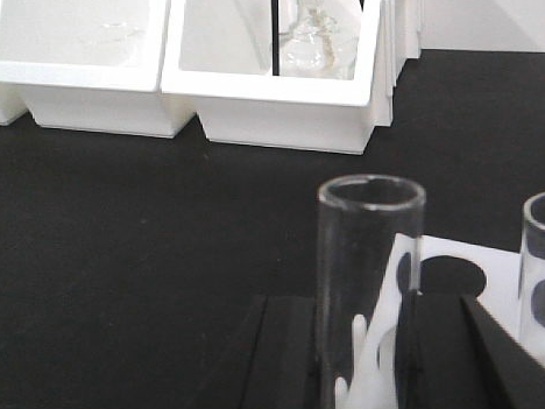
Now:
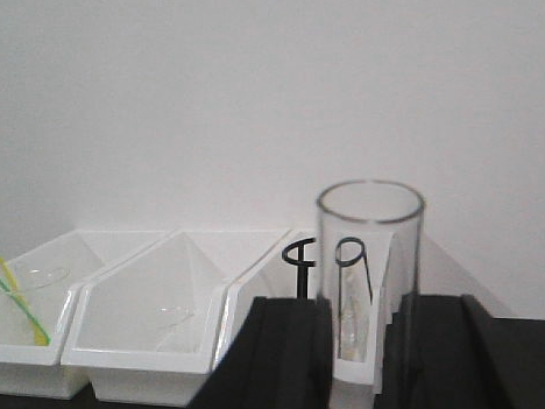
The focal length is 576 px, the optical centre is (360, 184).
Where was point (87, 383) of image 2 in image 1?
[25, 105]
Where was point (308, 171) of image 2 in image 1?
out of view
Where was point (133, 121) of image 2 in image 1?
out of view
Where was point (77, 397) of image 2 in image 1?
[17, 123]
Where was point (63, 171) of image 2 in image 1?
out of view
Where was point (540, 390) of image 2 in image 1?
on the gripper
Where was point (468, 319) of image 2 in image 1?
on the gripper
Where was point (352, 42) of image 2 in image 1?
out of view
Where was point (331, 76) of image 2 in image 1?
out of view
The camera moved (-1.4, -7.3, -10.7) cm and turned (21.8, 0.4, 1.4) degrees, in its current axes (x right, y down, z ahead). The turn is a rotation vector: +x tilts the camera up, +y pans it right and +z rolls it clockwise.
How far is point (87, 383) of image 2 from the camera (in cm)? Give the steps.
Match in image 1: (25, 105)
Lens distortion: small
Without the rotation = (25, 105) rotated by (-21.8, -0.4, -1.4) degrees = (12, 336)
Disparity in x = 12 - 87 = -75 px
Pixels from centre = 12 - 360 = -348 px
Depth = (focal length * move right - pixels from centre * move ahead) / disparity = (576 * (-1.4) - (-348) * (-10.7)) / (-75) = (-806.4 - 3723.6) / (-75) = -4530 / (-75) = 60.4 cm
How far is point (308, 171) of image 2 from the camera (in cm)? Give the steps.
Match in image 1: out of view, so can't triangulate
Depth: about 70.6 cm
